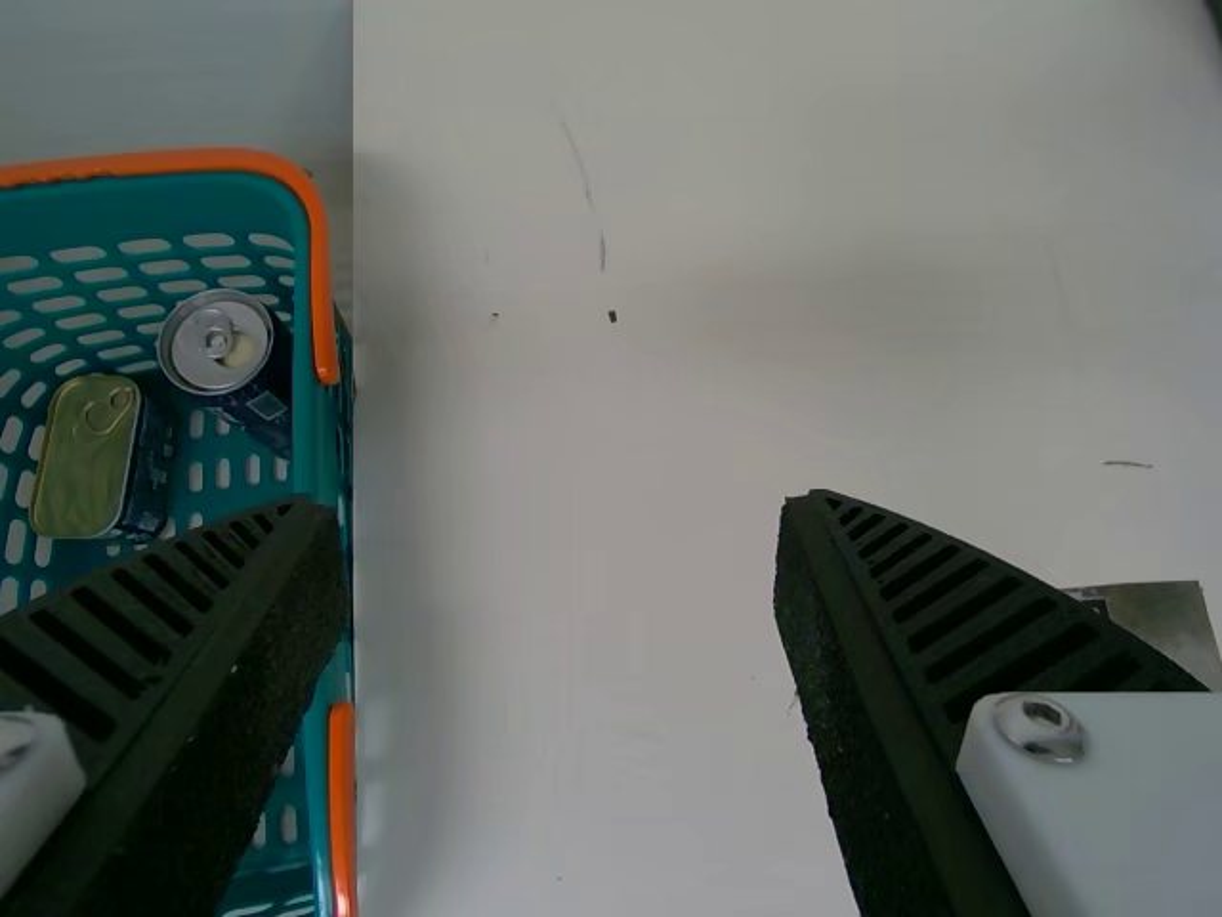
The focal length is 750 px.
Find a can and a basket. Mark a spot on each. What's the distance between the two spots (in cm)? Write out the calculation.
Can: pixel (222, 344), depth ≈ 34.8 cm
Basket: pixel (111, 237), depth ≈ 37.2 cm
Difference in the image plane ≈ 9.1 cm
Depth difference = 37.2 - 34.8 = 2.4 cm
Straight-line distance = √(difference in the image plane² + depth difference²) = √(9.1² + 2.4²) = 9.4 cm
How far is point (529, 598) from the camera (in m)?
0.332
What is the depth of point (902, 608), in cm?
8.9
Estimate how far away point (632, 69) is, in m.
0.408
